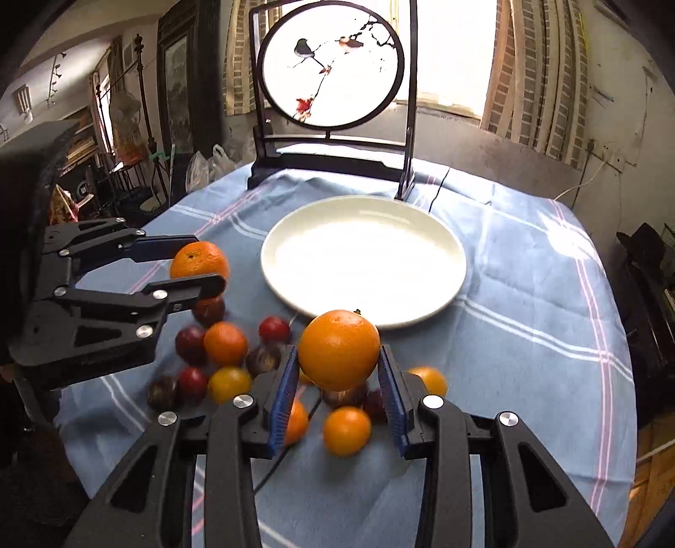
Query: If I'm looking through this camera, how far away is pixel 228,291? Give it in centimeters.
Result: 30.7 centimeters.
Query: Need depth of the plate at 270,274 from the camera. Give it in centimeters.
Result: 28.3 centimeters.
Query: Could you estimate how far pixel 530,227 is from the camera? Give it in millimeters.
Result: 412 millimeters.
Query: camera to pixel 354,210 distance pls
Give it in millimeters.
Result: 402 millimeters.
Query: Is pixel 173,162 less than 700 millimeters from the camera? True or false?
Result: False.
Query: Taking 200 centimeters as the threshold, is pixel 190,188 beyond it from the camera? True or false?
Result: False.
